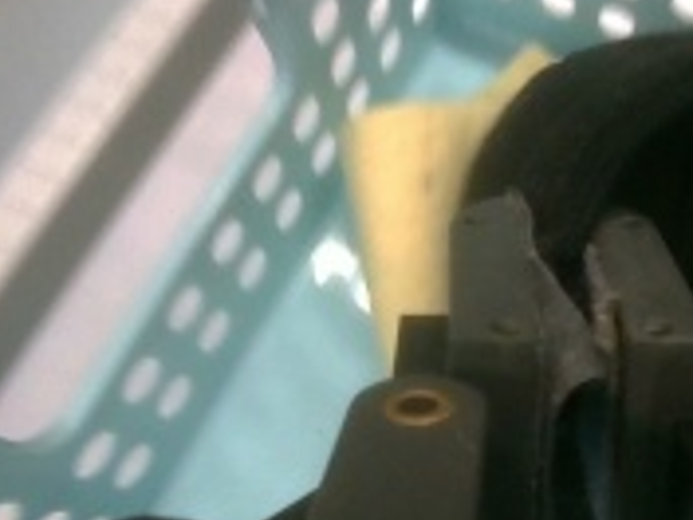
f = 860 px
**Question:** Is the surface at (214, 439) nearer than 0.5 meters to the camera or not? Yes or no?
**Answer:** Yes.

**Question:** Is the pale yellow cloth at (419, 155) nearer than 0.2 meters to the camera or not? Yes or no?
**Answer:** Yes.

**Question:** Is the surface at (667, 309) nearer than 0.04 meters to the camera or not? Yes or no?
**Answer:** No.

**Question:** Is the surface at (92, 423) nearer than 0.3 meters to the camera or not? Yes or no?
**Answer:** Yes.

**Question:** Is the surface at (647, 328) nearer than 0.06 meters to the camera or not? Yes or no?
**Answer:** No.

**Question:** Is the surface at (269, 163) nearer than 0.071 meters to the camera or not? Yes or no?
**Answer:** No.

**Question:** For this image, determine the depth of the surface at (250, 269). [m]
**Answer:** The surface at (250, 269) sits about 0.184 meters away.

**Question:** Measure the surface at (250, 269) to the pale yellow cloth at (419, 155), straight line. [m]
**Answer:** I'd say 0.044 meters.

